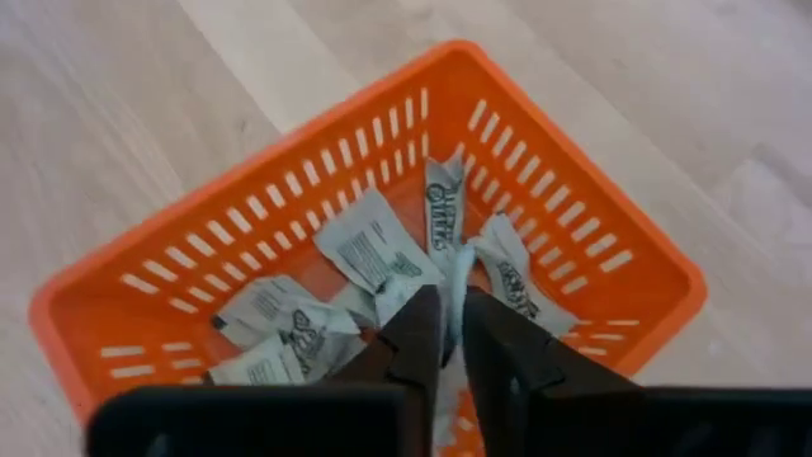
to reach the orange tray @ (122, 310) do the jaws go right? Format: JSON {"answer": false}
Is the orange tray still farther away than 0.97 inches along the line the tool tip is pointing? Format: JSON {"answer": false}
